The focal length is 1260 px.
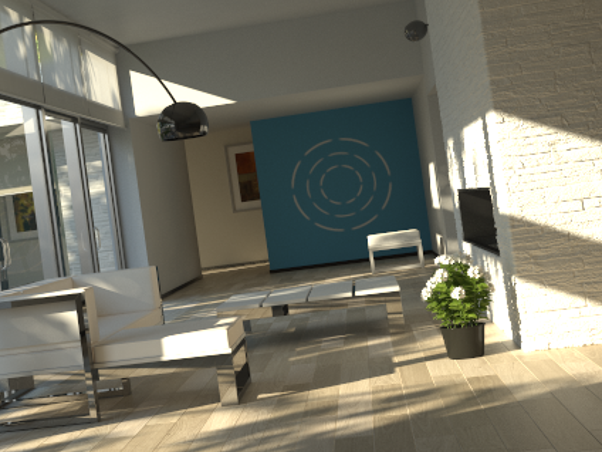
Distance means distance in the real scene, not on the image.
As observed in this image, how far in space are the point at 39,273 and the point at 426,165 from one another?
24.6ft

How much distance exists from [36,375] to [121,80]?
8860mm

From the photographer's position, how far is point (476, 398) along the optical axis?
5.59 m

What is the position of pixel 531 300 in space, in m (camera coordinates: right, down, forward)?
(1.20, 0.39, 6.86)

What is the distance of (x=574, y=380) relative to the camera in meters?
5.78

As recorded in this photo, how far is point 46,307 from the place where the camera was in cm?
620

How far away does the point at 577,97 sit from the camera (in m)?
6.82

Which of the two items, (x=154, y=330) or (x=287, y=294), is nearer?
(x=154, y=330)

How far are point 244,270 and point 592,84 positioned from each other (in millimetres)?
13492

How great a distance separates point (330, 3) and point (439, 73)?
398 centimetres

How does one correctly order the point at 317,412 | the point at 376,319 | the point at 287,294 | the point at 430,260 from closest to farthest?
the point at 317,412, the point at 287,294, the point at 376,319, the point at 430,260

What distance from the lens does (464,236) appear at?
397 inches

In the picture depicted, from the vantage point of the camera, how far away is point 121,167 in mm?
14700

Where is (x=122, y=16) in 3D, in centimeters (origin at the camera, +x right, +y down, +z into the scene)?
(-179, -212, 1259)

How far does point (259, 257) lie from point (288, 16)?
8200 mm

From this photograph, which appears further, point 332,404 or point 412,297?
point 412,297

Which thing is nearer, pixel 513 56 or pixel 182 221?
pixel 513 56

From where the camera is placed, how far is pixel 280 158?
1807cm

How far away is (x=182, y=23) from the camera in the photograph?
13.6m

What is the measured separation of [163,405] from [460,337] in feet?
5.32

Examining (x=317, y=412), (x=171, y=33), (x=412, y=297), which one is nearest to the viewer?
(x=317, y=412)

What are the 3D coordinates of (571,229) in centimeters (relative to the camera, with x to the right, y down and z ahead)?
(140, 2, 684)

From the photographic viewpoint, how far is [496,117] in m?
6.84
